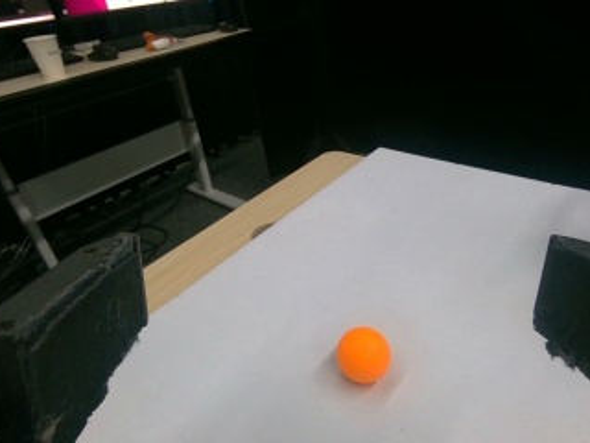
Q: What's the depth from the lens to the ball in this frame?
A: Its depth is about 28.3 centimetres.
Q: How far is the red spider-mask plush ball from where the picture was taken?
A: I can't see the red spider-mask plush ball here.
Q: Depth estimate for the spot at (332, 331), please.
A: It's roughly 34.9 centimetres from the lens.
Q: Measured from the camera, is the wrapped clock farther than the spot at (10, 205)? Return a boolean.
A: There isn't a wrapped clock in this view.
